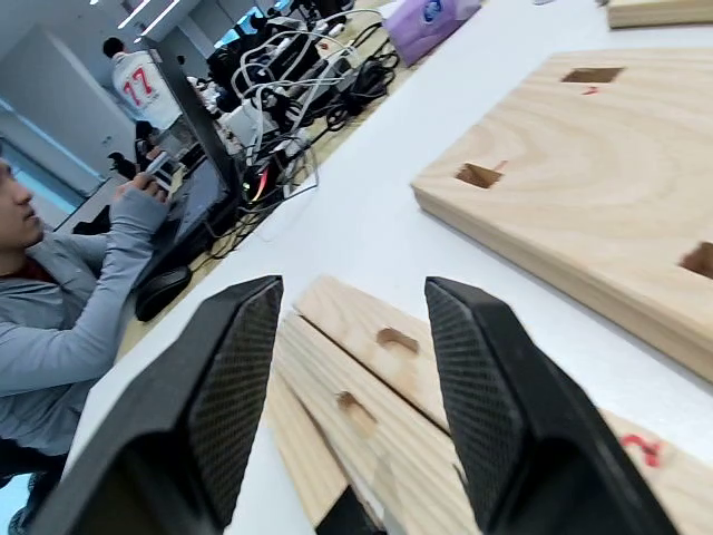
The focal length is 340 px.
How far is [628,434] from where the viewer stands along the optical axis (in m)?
0.114

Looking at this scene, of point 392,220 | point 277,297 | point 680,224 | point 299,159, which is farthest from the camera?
point 299,159

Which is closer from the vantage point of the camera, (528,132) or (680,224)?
(680,224)

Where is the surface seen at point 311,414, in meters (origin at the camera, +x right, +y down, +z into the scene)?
(-0.024, 0.079, 0.191)

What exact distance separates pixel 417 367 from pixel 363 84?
1.731 feet

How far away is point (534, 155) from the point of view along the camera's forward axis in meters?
0.199

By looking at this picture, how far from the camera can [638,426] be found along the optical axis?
115 millimetres

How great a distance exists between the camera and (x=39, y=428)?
0.644 metres

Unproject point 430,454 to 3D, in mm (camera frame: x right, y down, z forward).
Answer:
(31, 73, 137)

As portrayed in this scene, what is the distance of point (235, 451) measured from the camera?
2.71 inches

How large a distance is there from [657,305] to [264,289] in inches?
5.20

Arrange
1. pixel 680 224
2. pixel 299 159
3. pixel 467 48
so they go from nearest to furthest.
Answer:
pixel 680 224, pixel 467 48, pixel 299 159

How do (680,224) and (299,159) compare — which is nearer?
(680,224)

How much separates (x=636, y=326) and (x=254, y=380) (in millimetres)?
142

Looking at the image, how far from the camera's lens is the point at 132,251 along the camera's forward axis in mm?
657

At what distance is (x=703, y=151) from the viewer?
0.138 m

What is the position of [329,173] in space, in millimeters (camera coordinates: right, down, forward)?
(-34, -141, 463)

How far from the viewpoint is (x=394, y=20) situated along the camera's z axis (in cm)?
49.4

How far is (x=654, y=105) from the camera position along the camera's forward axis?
0.166 metres

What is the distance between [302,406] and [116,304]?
572 millimetres

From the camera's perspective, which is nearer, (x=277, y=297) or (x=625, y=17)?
(x=277, y=297)

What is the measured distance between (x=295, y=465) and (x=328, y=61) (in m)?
0.717

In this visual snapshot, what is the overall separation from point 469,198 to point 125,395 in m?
0.203
